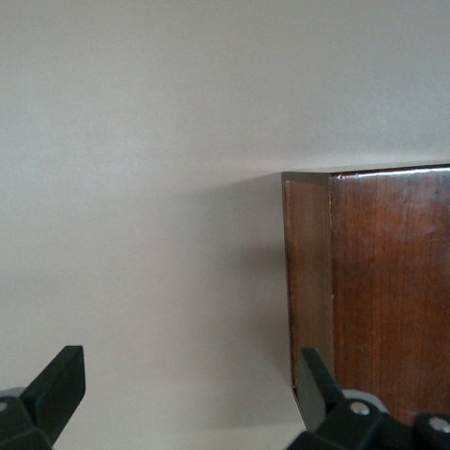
[request] Give the pixel coordinates of the mahogany box. Format: JSON
[reply] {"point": [407, 291]}
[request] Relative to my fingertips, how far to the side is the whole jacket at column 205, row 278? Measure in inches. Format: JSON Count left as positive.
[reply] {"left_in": null}
